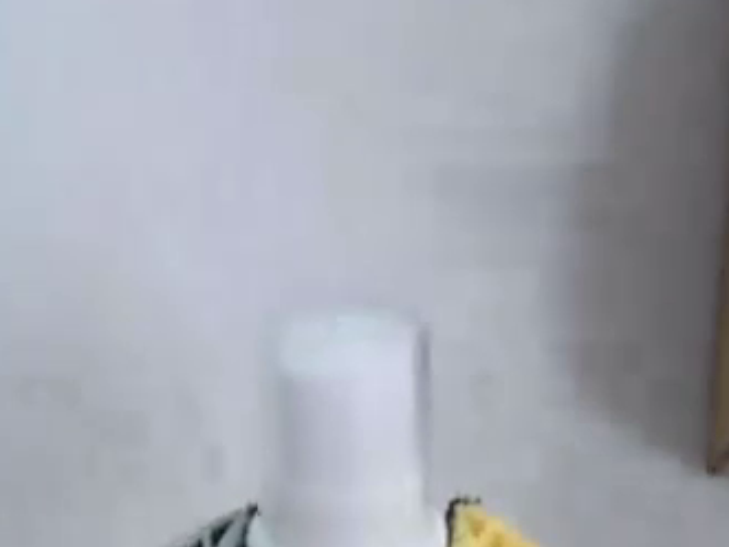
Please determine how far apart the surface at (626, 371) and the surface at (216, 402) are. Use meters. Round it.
0.11 m.
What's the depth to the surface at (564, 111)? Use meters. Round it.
0.28 m.
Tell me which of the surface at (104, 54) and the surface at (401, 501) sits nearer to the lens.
The surface at (401, 501).
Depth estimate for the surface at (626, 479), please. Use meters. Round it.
0.24 m.
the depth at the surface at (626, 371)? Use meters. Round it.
0.25 m.
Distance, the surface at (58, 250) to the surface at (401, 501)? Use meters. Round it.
0.19 m.
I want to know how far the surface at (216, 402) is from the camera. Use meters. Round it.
0.26 m.
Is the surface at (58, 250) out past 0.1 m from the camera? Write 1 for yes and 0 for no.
1
